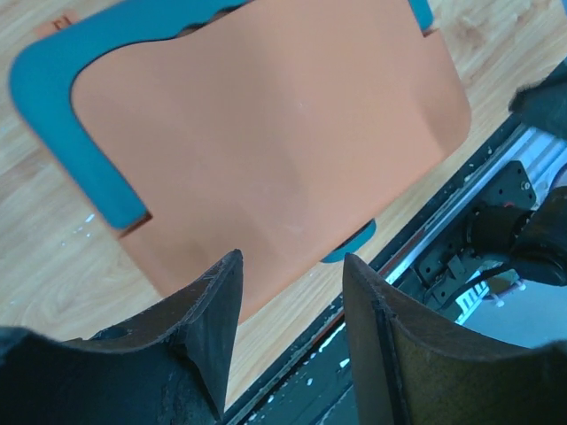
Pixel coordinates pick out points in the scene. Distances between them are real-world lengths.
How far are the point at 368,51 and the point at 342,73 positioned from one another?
0.020 m

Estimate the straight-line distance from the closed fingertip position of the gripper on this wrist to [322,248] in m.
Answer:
0.055

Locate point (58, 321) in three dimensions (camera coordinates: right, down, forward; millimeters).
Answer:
(-174, 84, 297)

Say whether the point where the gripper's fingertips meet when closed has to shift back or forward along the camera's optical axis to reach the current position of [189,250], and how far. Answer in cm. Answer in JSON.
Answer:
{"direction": "forward", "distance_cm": 2.6}

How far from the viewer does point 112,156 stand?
0.159m

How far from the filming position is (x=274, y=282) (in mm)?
193

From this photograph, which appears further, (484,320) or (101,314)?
(484,320)

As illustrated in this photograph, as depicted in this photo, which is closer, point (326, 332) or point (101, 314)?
point (101, 314)

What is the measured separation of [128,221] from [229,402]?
0.263m

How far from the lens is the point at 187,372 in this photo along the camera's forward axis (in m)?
0.070

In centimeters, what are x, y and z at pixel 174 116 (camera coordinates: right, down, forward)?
(-4.7, -4.1, 16.7)

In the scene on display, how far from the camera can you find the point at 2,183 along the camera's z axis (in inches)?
10.80

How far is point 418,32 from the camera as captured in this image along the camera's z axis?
0.211m

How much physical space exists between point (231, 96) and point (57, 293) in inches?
8.80

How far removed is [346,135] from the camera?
0.201 m

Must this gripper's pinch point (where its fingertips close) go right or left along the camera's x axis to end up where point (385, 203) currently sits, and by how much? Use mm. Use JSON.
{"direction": "right", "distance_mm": 55}

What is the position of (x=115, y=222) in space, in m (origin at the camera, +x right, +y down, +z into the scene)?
(-0.071, 0.004, 0.163)

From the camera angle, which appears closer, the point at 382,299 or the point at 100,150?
the point at 382,299

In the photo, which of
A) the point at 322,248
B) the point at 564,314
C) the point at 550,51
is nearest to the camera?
the point at 322,248

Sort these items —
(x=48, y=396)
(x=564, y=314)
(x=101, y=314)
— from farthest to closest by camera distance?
1. (x=564, y=314)
2. (x=101, y=314)
3. (x=48, y=396)

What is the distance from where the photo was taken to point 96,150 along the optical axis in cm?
15.7

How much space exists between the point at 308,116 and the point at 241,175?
46 millimetres

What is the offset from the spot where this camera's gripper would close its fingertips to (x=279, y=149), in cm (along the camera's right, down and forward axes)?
(-0.5, -5.0, 3.8)

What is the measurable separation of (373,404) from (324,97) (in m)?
0.146

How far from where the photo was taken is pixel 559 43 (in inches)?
18.94

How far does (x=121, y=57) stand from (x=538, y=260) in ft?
1.219

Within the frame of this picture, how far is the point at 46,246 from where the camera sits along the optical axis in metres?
0.289
